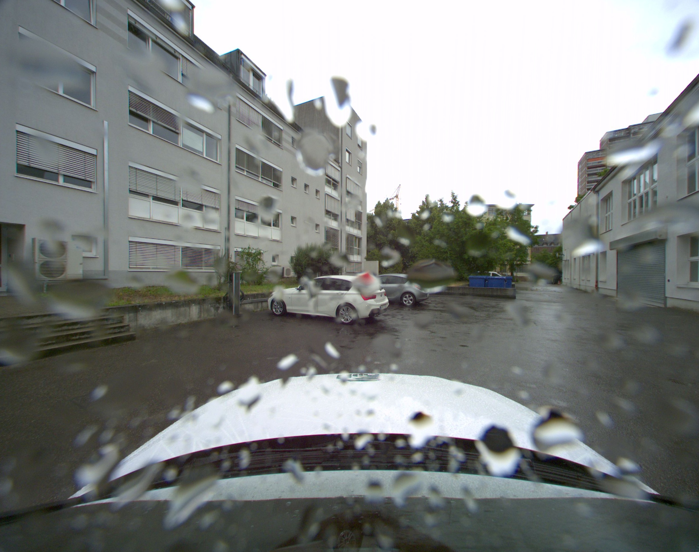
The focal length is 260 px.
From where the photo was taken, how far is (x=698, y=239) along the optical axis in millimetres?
10453

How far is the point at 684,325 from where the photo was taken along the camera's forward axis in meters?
7.36

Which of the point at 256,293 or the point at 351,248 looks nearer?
the point at 256,293

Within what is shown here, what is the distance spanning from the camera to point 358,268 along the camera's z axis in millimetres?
31598

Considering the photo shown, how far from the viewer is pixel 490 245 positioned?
83.4 ft

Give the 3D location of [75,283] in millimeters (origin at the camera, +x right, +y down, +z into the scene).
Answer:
(-9512, 288, 8912)

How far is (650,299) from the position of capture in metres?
13.4

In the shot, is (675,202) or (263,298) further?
(675,202)

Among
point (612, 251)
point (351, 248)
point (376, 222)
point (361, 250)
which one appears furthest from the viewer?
point (376, 222)

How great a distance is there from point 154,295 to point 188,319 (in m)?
1.71

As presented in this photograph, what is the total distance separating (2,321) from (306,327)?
5620 mm

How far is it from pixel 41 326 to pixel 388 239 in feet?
125

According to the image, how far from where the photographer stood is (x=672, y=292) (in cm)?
1156

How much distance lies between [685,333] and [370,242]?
118 feet

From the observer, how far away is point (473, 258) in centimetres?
2483

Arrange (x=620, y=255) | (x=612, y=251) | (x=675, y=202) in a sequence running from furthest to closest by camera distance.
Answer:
1. (x=612, y=251)
2. (x=620, y=255)
3. (x=675, y=202)

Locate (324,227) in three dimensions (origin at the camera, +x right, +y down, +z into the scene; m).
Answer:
(-2.87, -4.39, 24.55)

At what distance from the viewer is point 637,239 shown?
14.1 meters

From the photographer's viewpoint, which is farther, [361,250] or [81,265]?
[361,250]

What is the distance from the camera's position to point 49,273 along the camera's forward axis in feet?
27.6

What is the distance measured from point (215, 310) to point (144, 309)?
200cm

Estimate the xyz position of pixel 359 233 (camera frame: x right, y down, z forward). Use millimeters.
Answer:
(598, -4949, 32064)

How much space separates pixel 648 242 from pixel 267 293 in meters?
19.4
